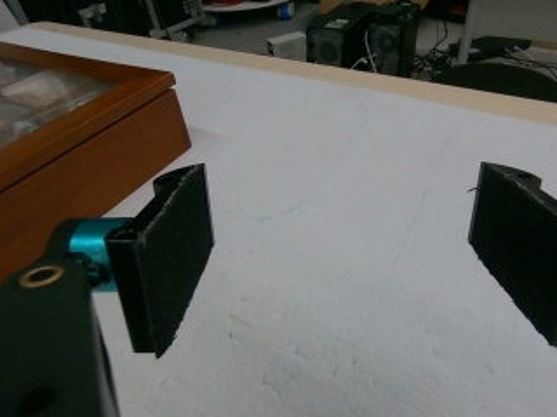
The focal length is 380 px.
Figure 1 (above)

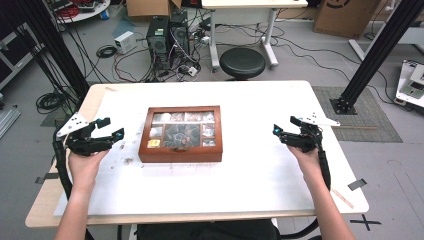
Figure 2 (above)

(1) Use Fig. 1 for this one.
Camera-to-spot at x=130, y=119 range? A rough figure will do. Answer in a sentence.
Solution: The spot at x=130, y=119 appears at a camera distance of 26 centimetres.
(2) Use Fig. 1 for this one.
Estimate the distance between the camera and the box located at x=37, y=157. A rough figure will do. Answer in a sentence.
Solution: The depth of the box located at x=37, y=157 is 22 centimetres.
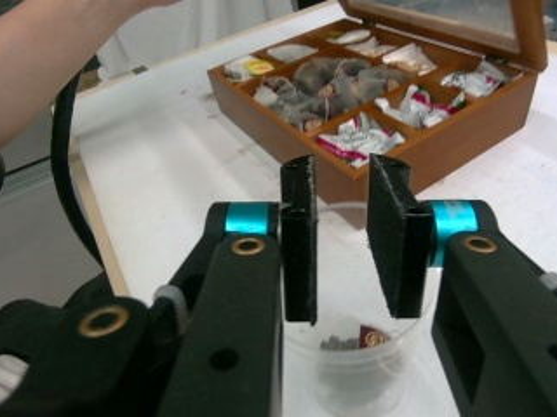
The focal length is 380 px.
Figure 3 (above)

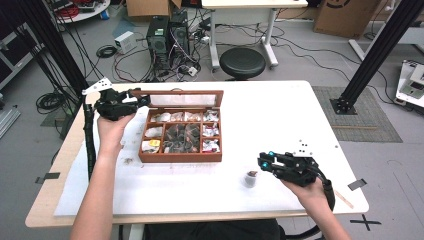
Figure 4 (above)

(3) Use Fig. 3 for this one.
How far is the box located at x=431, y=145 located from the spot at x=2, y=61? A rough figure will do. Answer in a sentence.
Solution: The distance of the box located at x=431, y=145 from the spot at x=2, y=61 is about 38 centimetres.
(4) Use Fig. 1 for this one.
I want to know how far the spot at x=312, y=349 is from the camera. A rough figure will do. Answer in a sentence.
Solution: The spot at x=312, y=349 has a depth from the camera of 18 centimetres.
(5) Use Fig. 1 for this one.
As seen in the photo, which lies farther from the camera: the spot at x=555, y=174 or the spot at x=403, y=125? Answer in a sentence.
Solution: From the camera's viewpoint, the farther of the spot at x=555, y=174 and the spot at x=403, y=125 is the spot at x=403, y=125.
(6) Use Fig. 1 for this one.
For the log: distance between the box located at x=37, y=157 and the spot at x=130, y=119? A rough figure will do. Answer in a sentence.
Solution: The Euclidean distance from the box located at x=37, y=157 to the spot at x=130, y=119 measures 6 centimetres.
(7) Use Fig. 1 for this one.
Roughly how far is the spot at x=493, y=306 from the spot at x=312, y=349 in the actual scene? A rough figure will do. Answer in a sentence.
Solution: The direct distance between the spot at x=493, y=306 and the spot at x=312, y=349 works out to 9 centimetres.
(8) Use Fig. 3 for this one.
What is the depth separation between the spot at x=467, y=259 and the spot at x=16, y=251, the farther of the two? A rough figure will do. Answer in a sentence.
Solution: The spot at x=16, y=251 is more remote from the camera than the spot at x=467, y=259 by 143 centimetres.
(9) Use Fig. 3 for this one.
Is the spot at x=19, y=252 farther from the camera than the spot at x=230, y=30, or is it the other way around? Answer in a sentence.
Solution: Comparing the spot at x=230, y=30 and the spot at x=19, y=252, the more distant object is the spot at x=230, y=30.
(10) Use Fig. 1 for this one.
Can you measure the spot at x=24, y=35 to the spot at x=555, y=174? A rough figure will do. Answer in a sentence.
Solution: The direct distance between the spot at x=24, y=35 and the spot at x=555, y=174 works out to 71 centimetres.
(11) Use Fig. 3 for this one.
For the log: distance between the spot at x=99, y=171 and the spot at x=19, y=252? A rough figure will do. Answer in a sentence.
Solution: Measured in 3D, the distance from the spot at x=99, y=171 to the spot at x=19, y=252 is 134 centimetres.
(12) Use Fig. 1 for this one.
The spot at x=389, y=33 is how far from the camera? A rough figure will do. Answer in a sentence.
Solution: The spot at x=389, y=33 is at a depth of 151 centimetres.
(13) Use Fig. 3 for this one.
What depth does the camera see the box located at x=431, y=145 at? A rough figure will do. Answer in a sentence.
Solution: The depth of the box located at x=431, y=145 is 26 centimetres.
